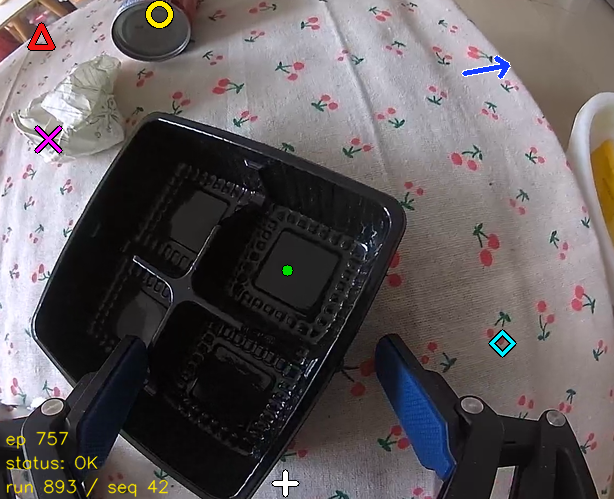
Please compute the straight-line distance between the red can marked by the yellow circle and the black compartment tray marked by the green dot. roughly 16.3 centimetres
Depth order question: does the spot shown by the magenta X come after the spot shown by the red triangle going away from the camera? no
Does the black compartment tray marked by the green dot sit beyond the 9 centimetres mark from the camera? yes
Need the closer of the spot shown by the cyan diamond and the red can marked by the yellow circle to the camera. the spot shown by the cyan diamond
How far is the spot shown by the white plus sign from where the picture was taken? roughly 10.7 centimetres
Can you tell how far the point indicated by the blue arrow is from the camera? roughly 15.5 centimetres
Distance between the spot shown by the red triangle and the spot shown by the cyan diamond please roughly 47.2 centimetres
